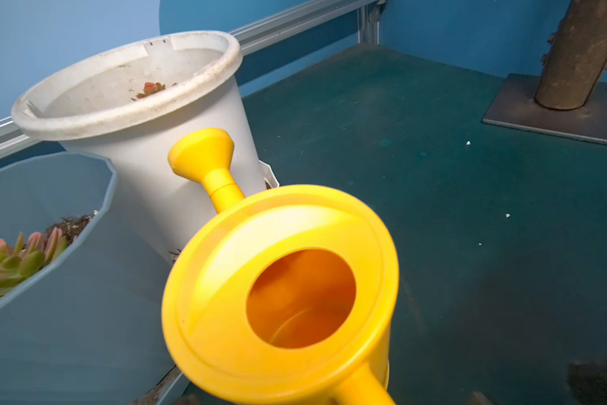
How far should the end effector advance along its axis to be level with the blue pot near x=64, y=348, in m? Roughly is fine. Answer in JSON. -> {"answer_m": 0.03}
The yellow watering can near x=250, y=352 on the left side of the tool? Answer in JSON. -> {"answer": true}
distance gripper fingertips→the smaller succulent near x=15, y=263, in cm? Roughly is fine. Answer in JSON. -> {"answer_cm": 19}
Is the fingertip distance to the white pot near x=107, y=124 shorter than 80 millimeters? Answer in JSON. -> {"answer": false}
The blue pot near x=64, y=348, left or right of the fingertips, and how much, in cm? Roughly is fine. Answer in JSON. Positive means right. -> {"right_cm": -13}
